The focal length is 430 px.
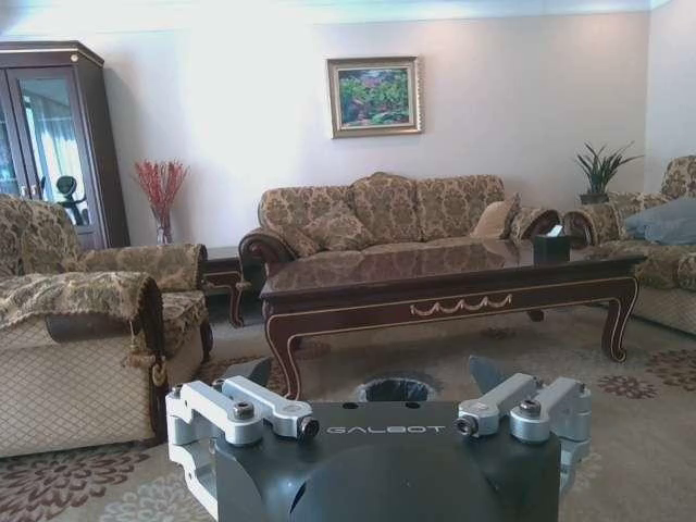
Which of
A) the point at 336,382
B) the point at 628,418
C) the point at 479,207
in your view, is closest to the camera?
the point at 628,418

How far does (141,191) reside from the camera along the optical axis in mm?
3591

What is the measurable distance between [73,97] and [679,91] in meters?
4.851

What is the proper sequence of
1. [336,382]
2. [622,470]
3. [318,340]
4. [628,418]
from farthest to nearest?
1. [318,340]
2. [336,382]
3. [628,418]
4. [622,470]

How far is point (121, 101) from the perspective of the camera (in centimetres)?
346.0

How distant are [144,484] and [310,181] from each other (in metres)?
2.789

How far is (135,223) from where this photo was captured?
11.889 feet

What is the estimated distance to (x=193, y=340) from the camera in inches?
84.34

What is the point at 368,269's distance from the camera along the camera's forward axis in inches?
81.88

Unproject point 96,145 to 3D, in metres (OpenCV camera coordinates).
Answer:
(-1.892, -0.910, 3.175)

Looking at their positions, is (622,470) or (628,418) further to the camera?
(628,418)

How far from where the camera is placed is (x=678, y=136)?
3700mm

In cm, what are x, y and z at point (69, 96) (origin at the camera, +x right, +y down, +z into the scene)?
(-201.1, -122.3, 304.3)

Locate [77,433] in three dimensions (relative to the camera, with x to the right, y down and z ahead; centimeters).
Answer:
(-96.4, 58.9, 150.7)

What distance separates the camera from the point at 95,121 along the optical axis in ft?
10.466

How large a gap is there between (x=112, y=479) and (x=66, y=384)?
1.197 feet

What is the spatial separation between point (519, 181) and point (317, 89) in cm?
200.2

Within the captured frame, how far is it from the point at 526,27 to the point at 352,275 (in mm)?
3204

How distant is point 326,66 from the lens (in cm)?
358.7

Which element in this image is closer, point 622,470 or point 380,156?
point 622,470

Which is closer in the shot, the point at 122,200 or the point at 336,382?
the point at 336,382

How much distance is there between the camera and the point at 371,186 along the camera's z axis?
11.691ft

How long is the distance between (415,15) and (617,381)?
127.41 inches
